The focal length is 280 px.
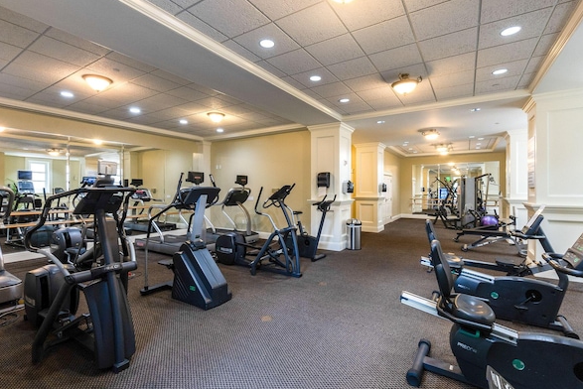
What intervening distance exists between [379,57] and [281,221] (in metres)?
4.87

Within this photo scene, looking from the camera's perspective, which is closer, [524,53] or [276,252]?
[524,53]

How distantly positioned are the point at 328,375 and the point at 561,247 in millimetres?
4098

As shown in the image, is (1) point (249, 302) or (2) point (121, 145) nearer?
(1) point (249, 302)

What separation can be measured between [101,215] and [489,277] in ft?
12.0

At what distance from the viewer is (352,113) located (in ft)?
18.4

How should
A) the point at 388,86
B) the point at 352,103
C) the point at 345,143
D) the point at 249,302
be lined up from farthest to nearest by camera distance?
the point at 345,143 → the point at 352,103 → the point at 388,86 → the point at 249,302

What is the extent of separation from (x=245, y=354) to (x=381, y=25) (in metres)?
3.17

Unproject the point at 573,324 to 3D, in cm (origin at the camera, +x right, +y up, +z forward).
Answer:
(279, -128, 274)

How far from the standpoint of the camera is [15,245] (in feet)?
19.5

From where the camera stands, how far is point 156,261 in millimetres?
5234

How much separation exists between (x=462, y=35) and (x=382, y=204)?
23.9ft

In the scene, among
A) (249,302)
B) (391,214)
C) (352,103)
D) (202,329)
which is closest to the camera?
(202,329)

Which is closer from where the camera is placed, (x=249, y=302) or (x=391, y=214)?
(x=249, y=302)

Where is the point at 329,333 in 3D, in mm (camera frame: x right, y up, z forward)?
(353, -1293, 2621)

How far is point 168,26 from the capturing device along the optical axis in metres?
2.53

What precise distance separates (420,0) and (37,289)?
421 cm

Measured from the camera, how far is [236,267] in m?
4.79

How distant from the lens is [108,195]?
7.59ft

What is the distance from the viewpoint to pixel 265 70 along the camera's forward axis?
143 inches

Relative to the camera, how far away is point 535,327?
104 inches

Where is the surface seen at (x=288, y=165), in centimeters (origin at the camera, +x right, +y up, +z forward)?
(-7, 75, 718)

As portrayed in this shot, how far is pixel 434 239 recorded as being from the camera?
220 centimetres
